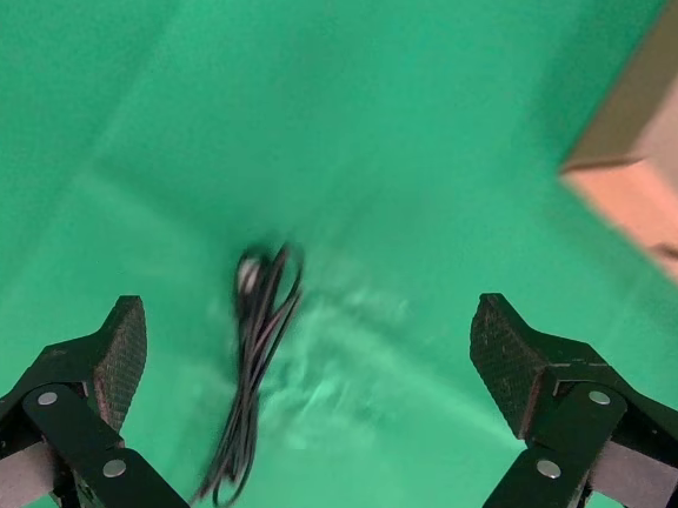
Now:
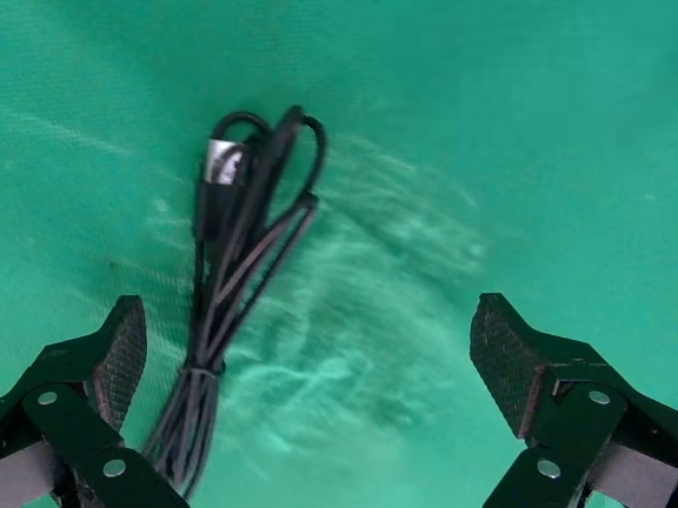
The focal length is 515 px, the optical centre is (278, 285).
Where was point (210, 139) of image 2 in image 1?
[238, 263]
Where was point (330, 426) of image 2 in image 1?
[330, 427]
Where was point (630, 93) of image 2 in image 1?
[475, 200]
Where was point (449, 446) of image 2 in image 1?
[410, 432]
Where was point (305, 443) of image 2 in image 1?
[316, 440]
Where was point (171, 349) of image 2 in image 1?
[226, 389]
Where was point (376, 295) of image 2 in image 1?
[346, 339]
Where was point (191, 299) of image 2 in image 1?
[235, 356]
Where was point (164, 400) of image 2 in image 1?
[225, 421]
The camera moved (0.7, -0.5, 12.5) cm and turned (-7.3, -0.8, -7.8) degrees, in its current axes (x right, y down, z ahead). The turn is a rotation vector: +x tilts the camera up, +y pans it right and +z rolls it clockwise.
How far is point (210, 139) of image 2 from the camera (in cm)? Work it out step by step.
Match in image 1: (238, 263)
Lens distortion: small
Corrected for the turn = (238, 263) rotated by (7.3, 0.8, 7.8) degrees = (253, 192)
Parallax in y = 192 − 139 = 53 px
Pixels from centre = 192 − 285 = -93 px
Depth = (focal length × move down − pixels from centre × move ahead) ÷ parallax = (515 × (-0.5) − (-93) × 12.5) ÷ 53 = (-257.5 − (-1162.5)) ÷ 53 = 905 ÷ 53 = 17.1 cm
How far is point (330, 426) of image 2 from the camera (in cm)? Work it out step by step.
Match in image 1: (330, 427)
Lens distortion: small
Corrected for the turn = (330, 427) rotated by (7.3, 0.8, 7.8) degrees = (321, 365)
Parallax in y = 365 − 426 = -61 px
Pixels from centre = 365 − 285 = 80 px
Depth = (focal length × move down − pixels from centre × move ahead) ÷ parallax = (515 × (-0.5) − 80 × 12.5) ÷ (-61) = (-257.5 − 1000) ÷ (-61) = -1257.5 ÷ (-61) = 20.6 cm
